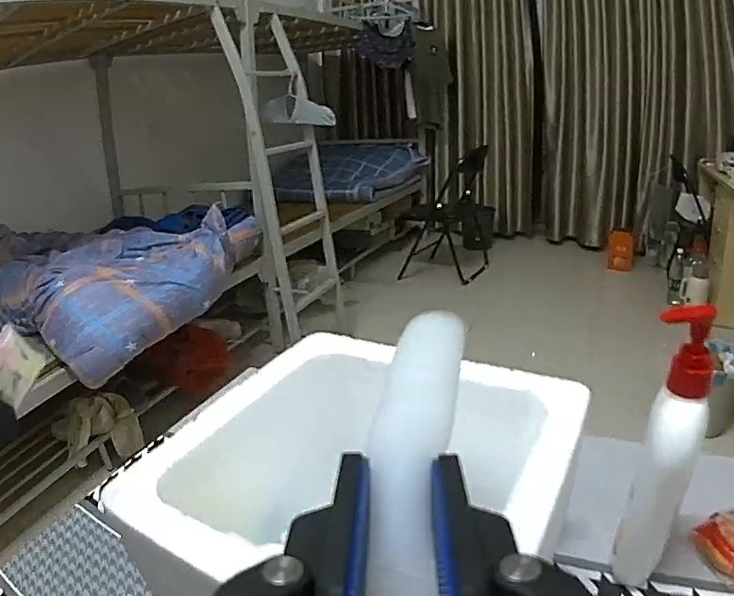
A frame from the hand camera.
From where the picture was taken, pixel column 387, row 323 is about 2.52 metres away.
The camera sees pixel column 650, row 113 at a depth of 3.04 metres.
The straight-line distance between pixel column 650, row 113 and pixel column 512, row 309 is 1.84 metres.
The depth of pixel column 611, row 128 is 3.18 metres.
From the lens, pixel column 85, row 283 is about 1.32 metres away.
